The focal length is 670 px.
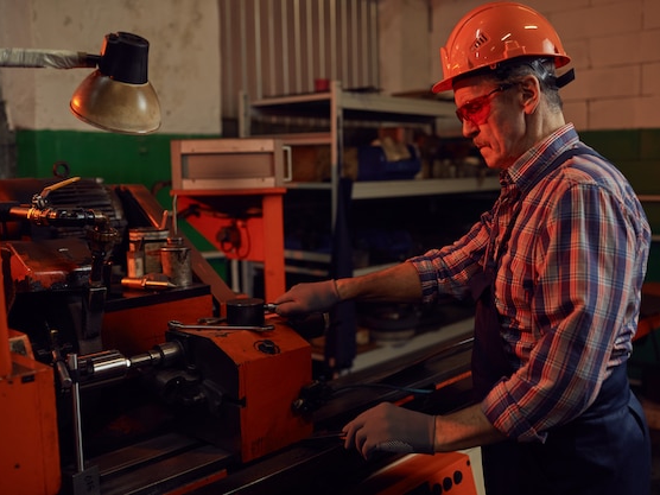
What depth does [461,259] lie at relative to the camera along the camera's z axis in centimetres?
149

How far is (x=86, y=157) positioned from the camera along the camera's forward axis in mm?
2838

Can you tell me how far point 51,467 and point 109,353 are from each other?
207mm

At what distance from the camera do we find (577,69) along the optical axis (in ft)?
12.4

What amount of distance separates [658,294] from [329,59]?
2.29 m

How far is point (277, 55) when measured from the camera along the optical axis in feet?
12.3

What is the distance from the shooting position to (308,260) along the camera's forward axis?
326cm

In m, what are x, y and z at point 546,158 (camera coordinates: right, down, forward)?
(0.37, -0.15, 1.13)

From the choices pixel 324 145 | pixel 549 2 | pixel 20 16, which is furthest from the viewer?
pixel 549 2

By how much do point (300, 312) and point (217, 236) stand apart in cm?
130

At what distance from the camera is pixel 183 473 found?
42.6 inches

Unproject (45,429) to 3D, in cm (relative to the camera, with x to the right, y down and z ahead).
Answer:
(-37, 24, 87)

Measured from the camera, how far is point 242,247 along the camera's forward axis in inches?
101

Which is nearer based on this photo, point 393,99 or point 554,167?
point 554,167

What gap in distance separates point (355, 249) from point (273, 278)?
85cm

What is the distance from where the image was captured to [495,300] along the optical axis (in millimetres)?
1187

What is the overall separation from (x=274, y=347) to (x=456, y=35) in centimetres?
65

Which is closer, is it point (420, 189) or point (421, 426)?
point (421, 426)

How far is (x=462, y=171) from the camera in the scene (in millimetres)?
3691

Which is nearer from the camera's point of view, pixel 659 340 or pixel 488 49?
pixel 488 49

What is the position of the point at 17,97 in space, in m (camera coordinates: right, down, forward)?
(-1.29, -0.62, 2.76)

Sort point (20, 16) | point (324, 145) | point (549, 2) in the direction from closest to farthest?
point (20, 16)
point (324, 145)
point (549, 2)

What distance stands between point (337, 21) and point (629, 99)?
1.73 m
